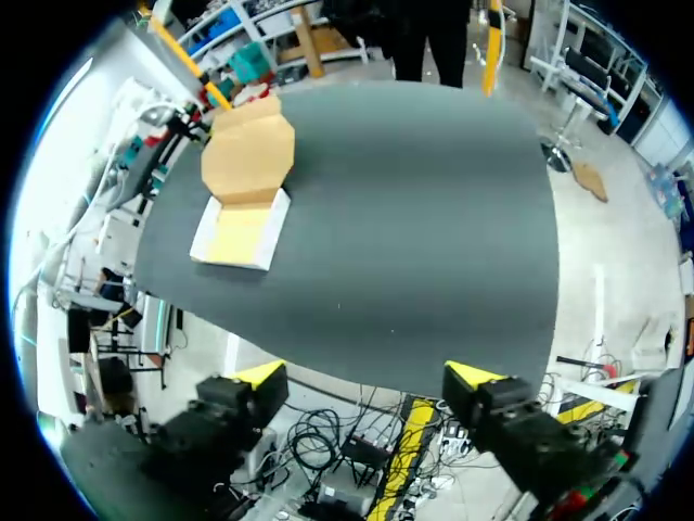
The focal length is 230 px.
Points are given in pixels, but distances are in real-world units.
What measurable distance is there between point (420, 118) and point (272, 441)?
4.578 feet

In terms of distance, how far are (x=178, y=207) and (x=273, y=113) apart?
460 mm

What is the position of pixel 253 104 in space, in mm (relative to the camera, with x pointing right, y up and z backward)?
(-201, 320, -291)

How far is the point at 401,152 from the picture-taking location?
0.378m

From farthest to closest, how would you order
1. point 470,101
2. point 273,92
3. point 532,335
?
point 273,92, point 470,101, point 532,335

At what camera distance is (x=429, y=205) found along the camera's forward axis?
344 mm

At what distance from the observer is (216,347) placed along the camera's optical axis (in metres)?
1.215

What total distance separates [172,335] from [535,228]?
217.8 centimetres

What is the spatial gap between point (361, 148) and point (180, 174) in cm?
67.9

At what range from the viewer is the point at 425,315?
1.015ft

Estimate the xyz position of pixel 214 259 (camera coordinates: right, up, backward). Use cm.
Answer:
(-31.2, 3.9, -40.5)

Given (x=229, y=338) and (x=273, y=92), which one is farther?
(x=273, y=92)

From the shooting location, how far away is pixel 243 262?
0.361 m

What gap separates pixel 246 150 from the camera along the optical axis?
1.108 feet

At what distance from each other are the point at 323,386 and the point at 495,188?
1019 mm

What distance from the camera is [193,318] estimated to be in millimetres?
1308

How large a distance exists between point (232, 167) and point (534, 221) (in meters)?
0.571

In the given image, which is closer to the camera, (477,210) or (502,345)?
(502,345)

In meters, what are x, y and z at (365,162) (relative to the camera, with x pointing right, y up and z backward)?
(0.007, 0.217, -0.387)

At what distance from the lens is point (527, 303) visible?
28.0cm

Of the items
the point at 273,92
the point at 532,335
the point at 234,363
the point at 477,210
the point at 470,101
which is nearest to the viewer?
the point at 532,335

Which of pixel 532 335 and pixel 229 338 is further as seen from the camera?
pixel 229 338

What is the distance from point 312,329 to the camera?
1.102ft
